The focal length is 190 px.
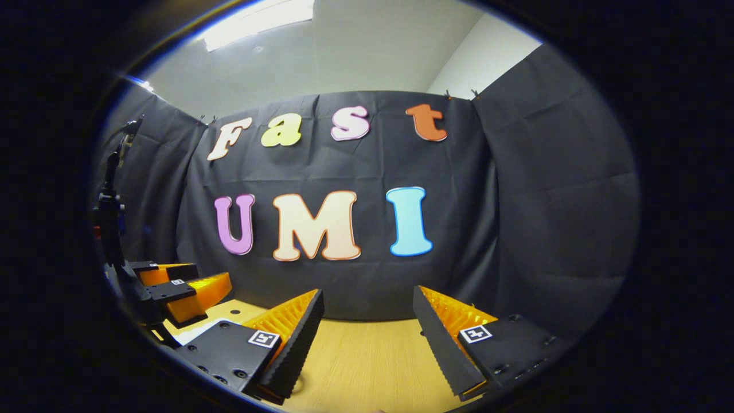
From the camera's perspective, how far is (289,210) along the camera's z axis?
0.710 m

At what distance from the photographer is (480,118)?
739 mm

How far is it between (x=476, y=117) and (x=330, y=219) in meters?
0.983

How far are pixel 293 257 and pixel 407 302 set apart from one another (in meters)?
0.508

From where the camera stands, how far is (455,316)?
0.290 ft

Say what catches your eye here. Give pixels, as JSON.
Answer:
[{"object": "wooden desk", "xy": [367, 373]}]

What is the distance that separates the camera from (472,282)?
2.133 feet

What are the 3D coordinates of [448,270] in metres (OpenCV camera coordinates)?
(0.330, 0.269, 0.658)

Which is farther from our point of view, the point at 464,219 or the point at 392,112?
the point at 392,112

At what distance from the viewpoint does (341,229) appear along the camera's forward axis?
2.298 feet

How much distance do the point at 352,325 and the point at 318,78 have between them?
8.623 feet

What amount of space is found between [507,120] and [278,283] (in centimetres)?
132.0

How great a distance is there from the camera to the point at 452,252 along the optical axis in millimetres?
661

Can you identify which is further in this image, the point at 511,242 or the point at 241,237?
the point at 241,237

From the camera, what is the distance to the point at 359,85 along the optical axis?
1821mm

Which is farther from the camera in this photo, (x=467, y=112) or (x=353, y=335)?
(x=467, y=112)

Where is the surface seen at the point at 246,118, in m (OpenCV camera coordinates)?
(-0.760, -0.669, 0.821)

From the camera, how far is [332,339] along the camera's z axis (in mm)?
518
